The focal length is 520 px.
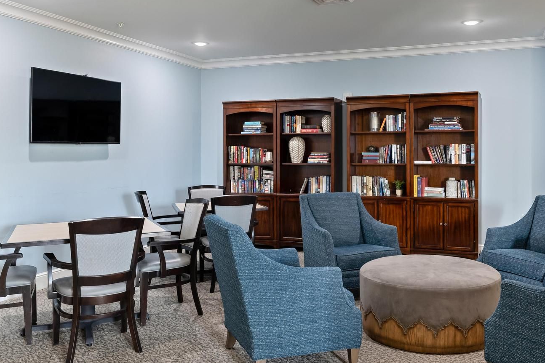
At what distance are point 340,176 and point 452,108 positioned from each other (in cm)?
174

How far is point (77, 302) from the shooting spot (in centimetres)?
349

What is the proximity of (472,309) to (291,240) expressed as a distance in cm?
379

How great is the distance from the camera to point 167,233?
4.19 metres

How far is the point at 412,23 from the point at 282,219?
10.1ft

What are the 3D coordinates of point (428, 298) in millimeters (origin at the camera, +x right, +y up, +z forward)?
(1022, -761, 3331)

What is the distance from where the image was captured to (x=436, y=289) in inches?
130

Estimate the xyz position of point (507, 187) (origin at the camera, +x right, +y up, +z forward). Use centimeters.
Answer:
(288, -7, 614)

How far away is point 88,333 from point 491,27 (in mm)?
4868

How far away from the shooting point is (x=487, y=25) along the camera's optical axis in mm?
5344

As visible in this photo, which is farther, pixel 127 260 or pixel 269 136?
pixel 269 136

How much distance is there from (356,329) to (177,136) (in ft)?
15.6

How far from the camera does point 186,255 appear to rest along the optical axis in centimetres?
463

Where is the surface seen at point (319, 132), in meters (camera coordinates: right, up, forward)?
(0.65, 0.67, 6.94)

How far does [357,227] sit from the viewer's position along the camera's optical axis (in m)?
5.10

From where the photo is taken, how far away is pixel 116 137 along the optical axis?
6085mm

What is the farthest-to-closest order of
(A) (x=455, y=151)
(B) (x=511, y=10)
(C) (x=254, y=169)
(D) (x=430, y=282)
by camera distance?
(C) (x=254, y=169)
(A) (x=455, y=151)
(B) (x=511, y=10)
(D) (x=430, y=282)

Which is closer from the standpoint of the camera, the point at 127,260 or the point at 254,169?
the point at 127,260

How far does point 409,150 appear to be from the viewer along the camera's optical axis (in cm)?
627

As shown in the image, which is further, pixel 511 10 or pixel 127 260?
pixel 511 10

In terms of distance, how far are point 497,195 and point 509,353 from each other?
3.86 m

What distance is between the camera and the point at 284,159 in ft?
23.8

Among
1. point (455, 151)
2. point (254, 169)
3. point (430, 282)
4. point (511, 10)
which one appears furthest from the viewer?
point (254, 169)
